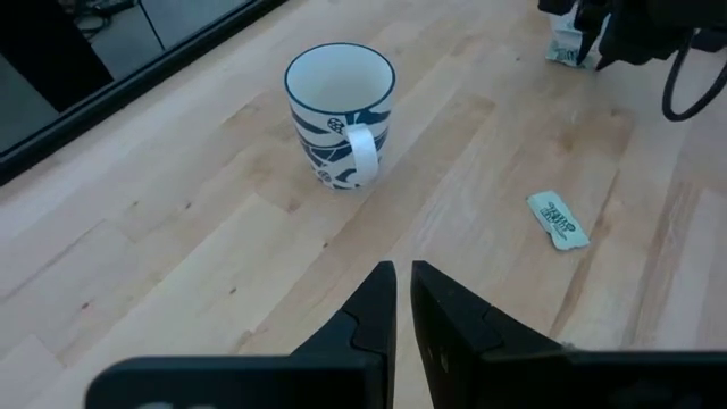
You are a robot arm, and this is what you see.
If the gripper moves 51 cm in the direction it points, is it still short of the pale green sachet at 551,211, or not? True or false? false
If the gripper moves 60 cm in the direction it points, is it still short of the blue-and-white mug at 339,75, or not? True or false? false
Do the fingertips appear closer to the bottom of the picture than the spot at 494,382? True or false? false
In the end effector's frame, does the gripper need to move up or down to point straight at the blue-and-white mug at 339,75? up
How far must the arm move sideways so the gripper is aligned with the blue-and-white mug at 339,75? left 3.5 cm
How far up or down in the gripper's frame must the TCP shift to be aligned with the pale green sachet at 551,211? down 6.5 cm
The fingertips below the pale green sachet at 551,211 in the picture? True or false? true
